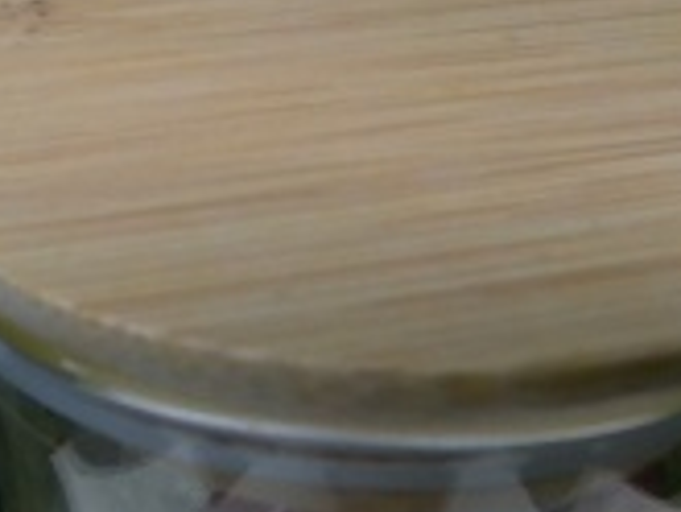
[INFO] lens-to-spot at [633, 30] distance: 6.9 centimetres
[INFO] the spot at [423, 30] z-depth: 6.9 centimetres
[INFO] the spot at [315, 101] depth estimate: 6.0 centimetres
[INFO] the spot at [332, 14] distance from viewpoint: 7.0 centimetres
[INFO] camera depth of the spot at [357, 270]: 4.7 centimetres
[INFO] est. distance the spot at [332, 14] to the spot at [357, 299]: 3.3 centimetres
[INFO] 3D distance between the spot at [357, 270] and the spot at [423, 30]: 2.8 centimetres
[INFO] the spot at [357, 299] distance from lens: 4.6 centimetres
